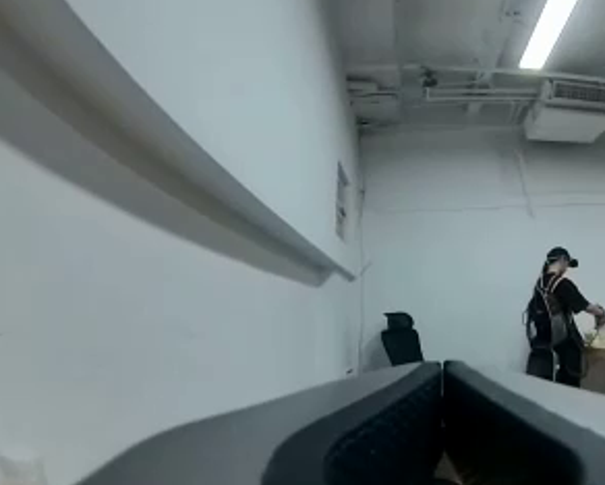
Question: Which sits closer to the camera, the spot at (431,56) or the spot at (324,115), in this frame?
A: the spot at (324,115)
B: the spot at (431,56)
Answer: A

Question: How far is the spot at (492,98) from where the picture was taken?
A: 15.7ft
B: 8.0ft
Answer: B

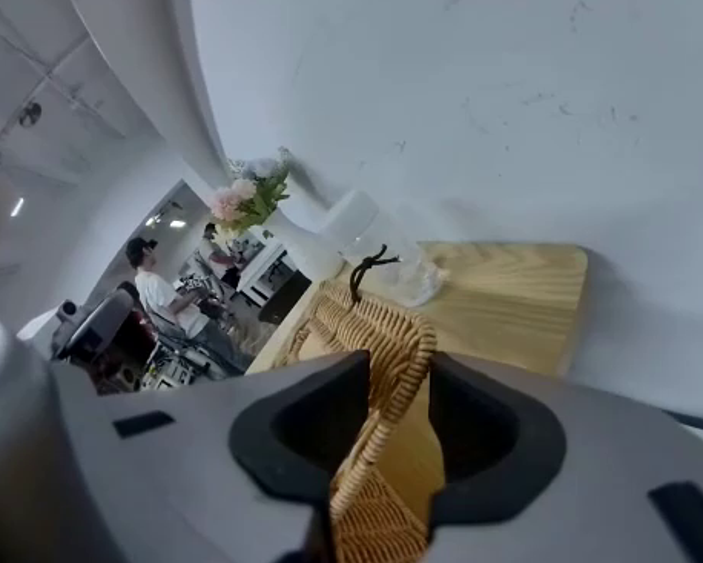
Question: Which sits closer to the camera, the spot at (231,138) or the spot at (439,75), in this frame?
A: the spot at (231,138)
B: the spot at (439,75)
Answer: B

Question: How far is the spot at (344,266) from where the picture was taken?
A: 1.8ft
B: 0.5ft
C: 0.2ft
D: 0.9ft
Answer: A

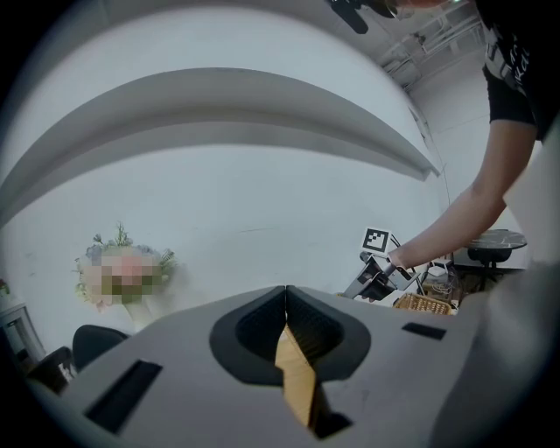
Question: Which sits closer to the camera, the spot at (319,325) or the spot at (242,186), in this frame?
A: the spot at (242,186)
B: the spot at (319,325)
Answer: B

Question: How far is the spot at (372,237) from where the picture was taken?
A: 1.7ft
B: 0.9ft
C: 3.1ft
D: 0.5ft
Answer: B

